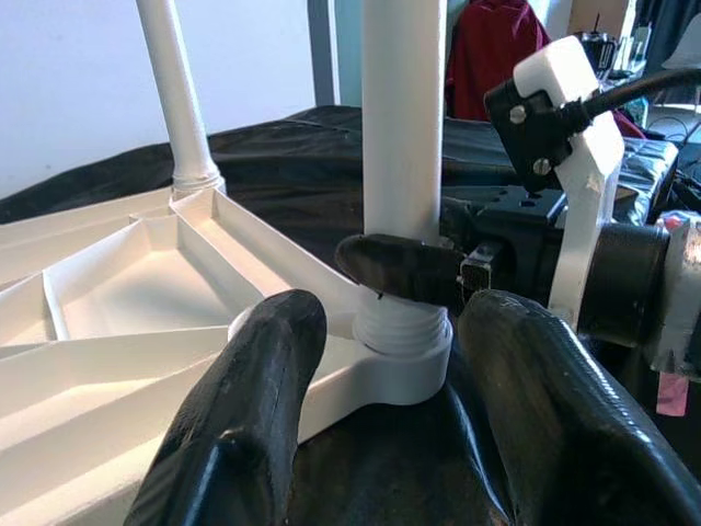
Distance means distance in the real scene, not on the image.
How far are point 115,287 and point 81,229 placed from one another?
0.285 ft

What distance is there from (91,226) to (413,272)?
321 mm

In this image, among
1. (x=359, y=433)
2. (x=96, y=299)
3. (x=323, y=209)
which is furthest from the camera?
(x=323, y=209)

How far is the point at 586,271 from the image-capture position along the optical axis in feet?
0.53

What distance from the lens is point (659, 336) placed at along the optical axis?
0.16 m

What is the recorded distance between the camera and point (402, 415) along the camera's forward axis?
22.7cm

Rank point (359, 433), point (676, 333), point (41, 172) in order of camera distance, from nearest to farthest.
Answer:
1. point (676, 333)
2. point (359, 433)
3. point (41, 172)

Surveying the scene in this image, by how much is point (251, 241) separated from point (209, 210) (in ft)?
0.33

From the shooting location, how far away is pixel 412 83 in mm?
176

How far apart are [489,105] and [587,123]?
0.04m

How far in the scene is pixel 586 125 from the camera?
0.500ft

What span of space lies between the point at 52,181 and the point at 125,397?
0.58 meters

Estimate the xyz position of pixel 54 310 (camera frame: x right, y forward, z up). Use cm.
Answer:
(-18.8, 27.9, -3.0)

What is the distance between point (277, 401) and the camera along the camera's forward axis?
2.64 inches

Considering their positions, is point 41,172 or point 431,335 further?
point 41,172

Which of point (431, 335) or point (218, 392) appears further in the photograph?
point (431, 335)

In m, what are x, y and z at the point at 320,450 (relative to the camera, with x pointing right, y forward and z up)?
(-0.016, 0.212, -0.089)

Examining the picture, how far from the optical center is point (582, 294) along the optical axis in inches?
6.52

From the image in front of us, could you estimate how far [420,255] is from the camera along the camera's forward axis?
7.65 inches

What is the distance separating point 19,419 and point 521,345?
0.25m

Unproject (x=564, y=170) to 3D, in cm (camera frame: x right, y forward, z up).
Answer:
(7.6, 16.3, 3.3)

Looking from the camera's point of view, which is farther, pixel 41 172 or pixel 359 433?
pixel 41 172

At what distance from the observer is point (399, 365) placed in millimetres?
226
